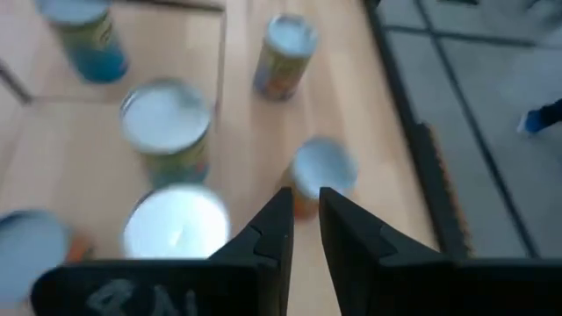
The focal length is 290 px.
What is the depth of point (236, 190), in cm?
35.8
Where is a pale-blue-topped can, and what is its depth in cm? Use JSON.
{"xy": [79, 17], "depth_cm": 29.8}
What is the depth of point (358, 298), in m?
0.072
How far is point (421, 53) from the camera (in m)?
1.923
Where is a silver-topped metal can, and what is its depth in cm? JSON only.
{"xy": [164, 110], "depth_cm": 22.6}
